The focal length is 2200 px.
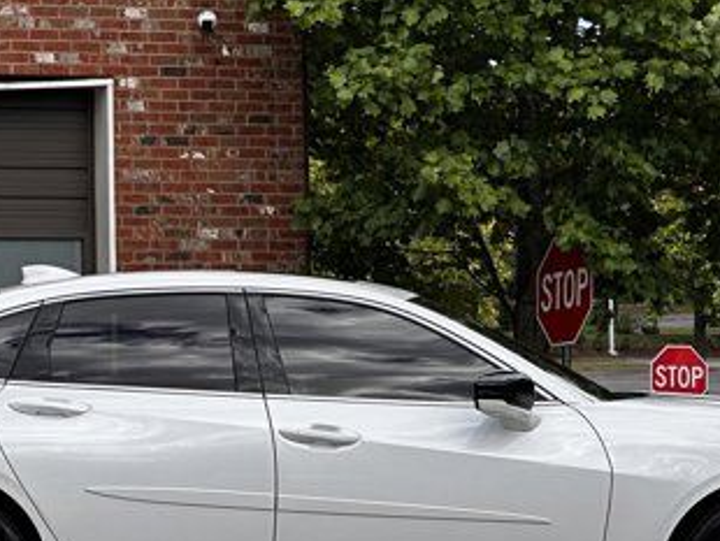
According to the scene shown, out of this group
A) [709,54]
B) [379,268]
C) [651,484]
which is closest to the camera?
[651,484]

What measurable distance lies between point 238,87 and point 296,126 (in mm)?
572

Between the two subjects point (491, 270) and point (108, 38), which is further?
point (491, 270)

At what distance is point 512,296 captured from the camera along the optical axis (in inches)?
828

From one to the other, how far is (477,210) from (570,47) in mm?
1558

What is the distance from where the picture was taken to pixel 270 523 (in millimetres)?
8183

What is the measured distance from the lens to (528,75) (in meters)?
16.8

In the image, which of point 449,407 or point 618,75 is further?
point 618,75

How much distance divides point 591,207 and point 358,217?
1.96m

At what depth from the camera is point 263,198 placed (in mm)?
17895

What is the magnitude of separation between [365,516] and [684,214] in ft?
40.5

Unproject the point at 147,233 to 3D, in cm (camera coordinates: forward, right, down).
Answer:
(1756, -169, -30)

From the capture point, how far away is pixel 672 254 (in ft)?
65.3

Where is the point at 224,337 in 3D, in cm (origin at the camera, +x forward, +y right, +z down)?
(849, -52, 26)

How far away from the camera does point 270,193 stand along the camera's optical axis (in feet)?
58.8

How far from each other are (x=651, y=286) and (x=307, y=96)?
3296mm

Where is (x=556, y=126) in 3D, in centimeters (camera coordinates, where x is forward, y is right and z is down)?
(1852, 165, -121)

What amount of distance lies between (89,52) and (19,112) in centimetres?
75

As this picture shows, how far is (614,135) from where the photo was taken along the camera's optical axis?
17.8 m

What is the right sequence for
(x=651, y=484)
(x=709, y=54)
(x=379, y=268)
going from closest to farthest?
(x=651, y=484), (x=709, y=54), (x=379, y=268)

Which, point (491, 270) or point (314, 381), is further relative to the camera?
point (491, 270)

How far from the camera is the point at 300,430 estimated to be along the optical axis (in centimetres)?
823

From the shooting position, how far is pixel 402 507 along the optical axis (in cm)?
819
